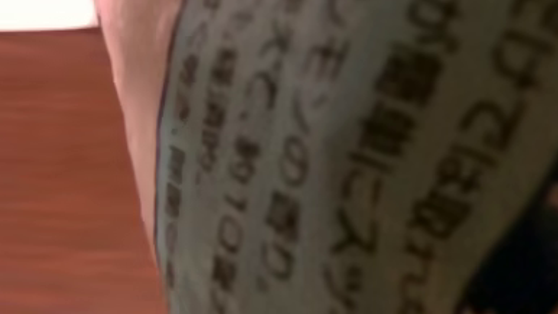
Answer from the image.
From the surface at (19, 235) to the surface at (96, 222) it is 1.4 inches.
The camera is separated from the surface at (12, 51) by 9.9 inches.
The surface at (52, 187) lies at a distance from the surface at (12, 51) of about 3.1 inches.
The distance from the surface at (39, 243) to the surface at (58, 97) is 3.0 inches.
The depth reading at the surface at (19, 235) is 9.0 inches.
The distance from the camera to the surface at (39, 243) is 9.0 inches.
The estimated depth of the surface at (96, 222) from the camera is 9.3 inches.
